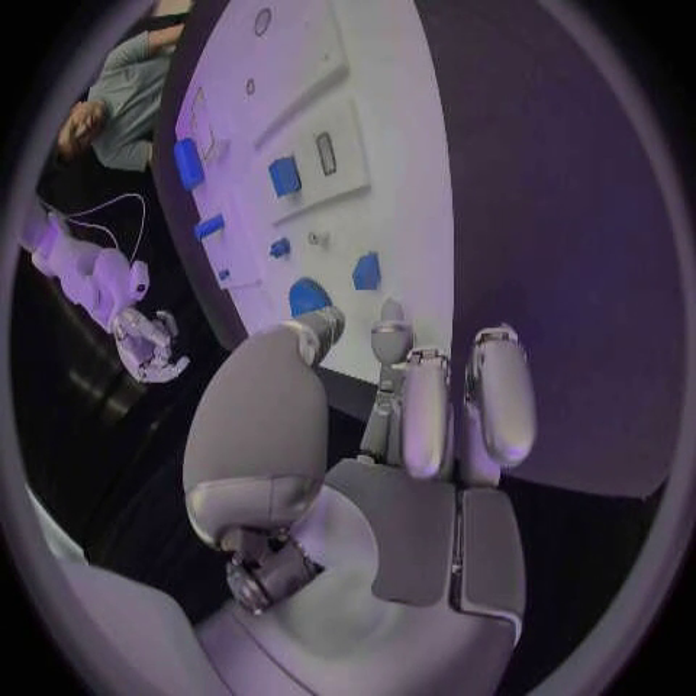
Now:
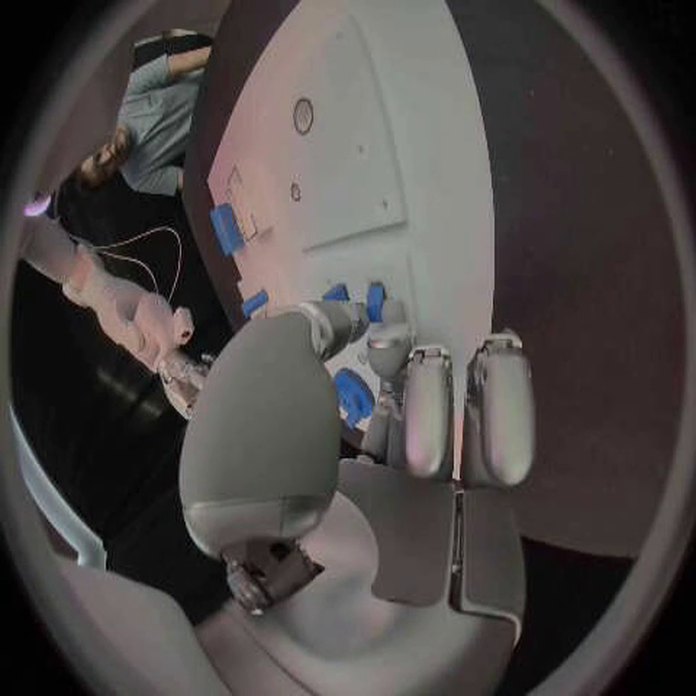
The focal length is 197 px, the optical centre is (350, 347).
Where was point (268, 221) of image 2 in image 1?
[226, 134]
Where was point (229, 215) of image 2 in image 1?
[191, 148]
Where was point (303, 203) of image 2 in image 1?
[257, 94]
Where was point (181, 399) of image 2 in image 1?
[134, 358]
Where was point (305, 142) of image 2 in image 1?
[262, 42]
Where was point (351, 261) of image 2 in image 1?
[299, 130]
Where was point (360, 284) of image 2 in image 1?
[307, 148]
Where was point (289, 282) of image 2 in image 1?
[243, 192]
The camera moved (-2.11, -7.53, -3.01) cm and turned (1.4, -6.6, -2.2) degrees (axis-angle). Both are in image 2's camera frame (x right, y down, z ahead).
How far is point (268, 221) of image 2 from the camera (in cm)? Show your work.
Match in image 1: (226, 134)
Lens distortion: too large to triangulate
Depth ≈ 18.7 cm
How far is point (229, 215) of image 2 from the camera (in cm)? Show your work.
Match in image 1: (191, 148)
Lens distortion: too large to triangulate
Depth ≈ 22.7 cm
